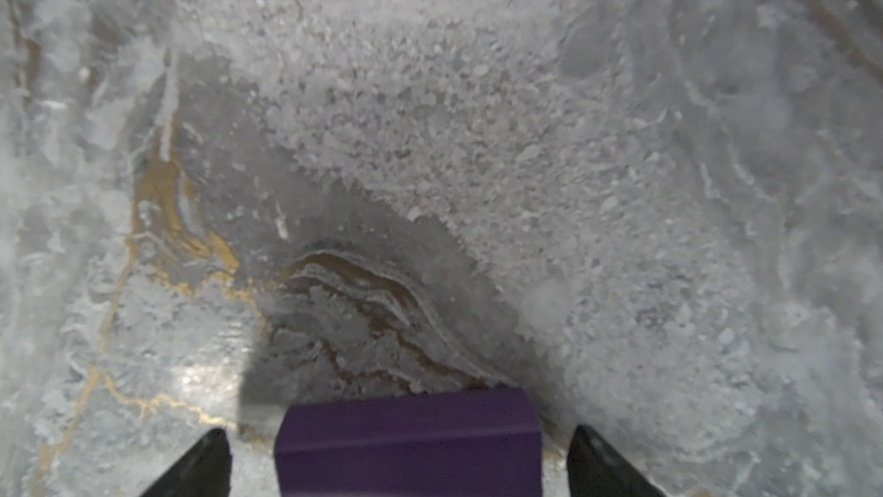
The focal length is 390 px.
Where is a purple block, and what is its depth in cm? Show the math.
Position in the image: (406, 472)
Edge pixels: (279, 484), (541, 461)
Apparent size = √((541 − 279)² + (484 − 461)²) = 263 px
Physical size ≈ 6.0 cm
Depth = focal length × physical size / apparent size = 390 × 6.0 / 263 = 8.9 cm
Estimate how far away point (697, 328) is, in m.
0.100
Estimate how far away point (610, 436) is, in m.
0.105
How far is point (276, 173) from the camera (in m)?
0.091
